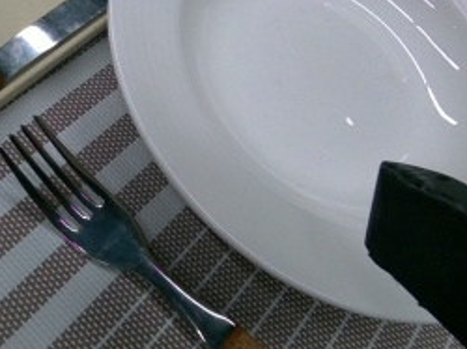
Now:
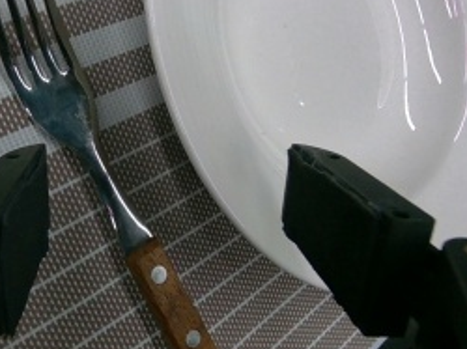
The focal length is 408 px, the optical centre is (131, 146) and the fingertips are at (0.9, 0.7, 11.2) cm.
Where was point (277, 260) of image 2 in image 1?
[371, 313]
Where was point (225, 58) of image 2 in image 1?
[233, 135]
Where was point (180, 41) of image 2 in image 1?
[183, 146]
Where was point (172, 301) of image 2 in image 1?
out of view
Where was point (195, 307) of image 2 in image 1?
out of view
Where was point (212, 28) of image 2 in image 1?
[208, 120]
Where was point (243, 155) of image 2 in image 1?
[280, 216]
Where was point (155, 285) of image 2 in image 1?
out of view
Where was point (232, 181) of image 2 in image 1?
[280, 251]
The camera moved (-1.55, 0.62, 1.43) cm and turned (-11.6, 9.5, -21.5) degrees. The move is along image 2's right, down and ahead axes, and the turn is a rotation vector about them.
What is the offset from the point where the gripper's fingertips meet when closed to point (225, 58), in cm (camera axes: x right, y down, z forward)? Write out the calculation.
Match in image 1: (233, 135)
Lens distortion: small
With the camera's turn undone = (233, 135) rotated by (11.6, -9.5, 21.5) degrees = (178, 80)
Parallax in x = 178 - 225 = -47 px
Pixels from centre = 178 - 131 = 47 px
Depth = (focal length · move right - pixels from centre · move ahead) / parallax = (408 · (-1.55) - 47 · 1.43) / (-47) = (-632.4 - 67.21) / (-47) = -699.61 / (-47) = 14.9 cm
Right of the camera = (x - centre x) · depth / focal length = (225 - 131) · 14.9 / 408 = 3.4 cm
Down from the camera = (y - centre y) · depth / focal length = (58 - 146) · 14.9 / 408 = -3.2 cm
Offset = (right, down, depth) - fingertips = (3.4, -3.2, 14.9) - (0.9, 0.7, 11.2) = (2.5, -3.9, 3.7) cm
Would closing now pinch that exact spot? no
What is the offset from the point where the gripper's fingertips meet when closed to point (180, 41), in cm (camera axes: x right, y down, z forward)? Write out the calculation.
Match in image 1: (183, 146)
Lens distortion: small
With the camera's turn undone = (183, 146) rotated by (11.6, -9.5, 21.5) degrees = (129, 71)
Parallax in x = 129 - 180 = -51 px
Pixels from centre = 129 - 131 = -2 px
Depth = (focal length · move right - pixels from centre · move ahead) / parallax = (408 · (-1.55) - (-2) · 1.43) / (-51) = (-632.4 - (-2.86)) / (-51) = -629.54 / (-51) = 12.3 cm
Right of the camera = (x - centre x) · depth / focal length = (180 - 131) · 12.3 / 408 = 1.5 cm
Down from the camera = (y - centre y) · depth / focal length = (41 - 146) · 12.3 / 408 = -3.2 cm
Offset = (right, down, depth) - fingertips = (1.5, -3.2, 12.3) - (0.9, 0.7, 11.2) = (0.6, -3.9, 1.1) cm
Would closing now pinch that exact spot? no
